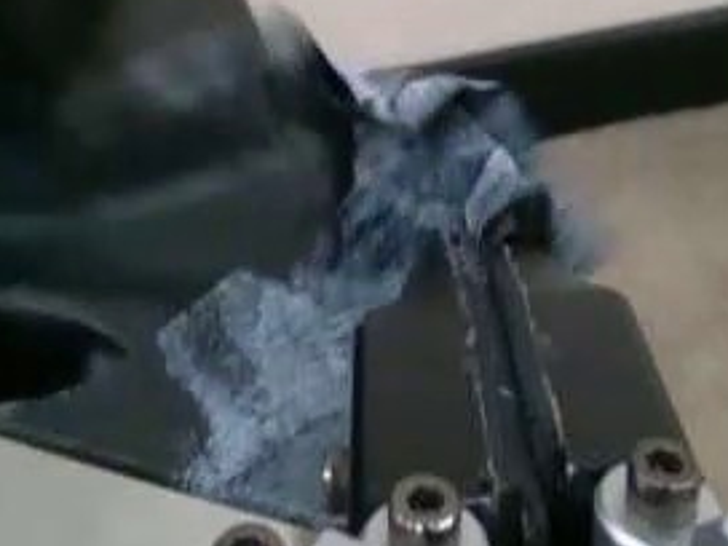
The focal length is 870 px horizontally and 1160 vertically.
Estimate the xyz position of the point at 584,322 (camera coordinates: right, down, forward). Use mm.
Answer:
(29, 5, 114)

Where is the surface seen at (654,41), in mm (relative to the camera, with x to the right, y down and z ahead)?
(180, -108, 534)

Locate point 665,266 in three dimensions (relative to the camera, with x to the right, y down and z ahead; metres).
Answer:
(0.166, -0.003, 0.476)

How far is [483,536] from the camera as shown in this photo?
0.290 ft

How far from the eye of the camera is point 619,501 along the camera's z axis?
8.9 centimetres

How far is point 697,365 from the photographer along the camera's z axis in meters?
0.43

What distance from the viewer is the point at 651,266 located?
0.48 meters

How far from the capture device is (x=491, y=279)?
0.13m

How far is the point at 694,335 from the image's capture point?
44.4cm

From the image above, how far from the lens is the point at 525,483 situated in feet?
0.31

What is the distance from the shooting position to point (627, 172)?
528 millimetres

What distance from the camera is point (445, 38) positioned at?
53.4 centimetres
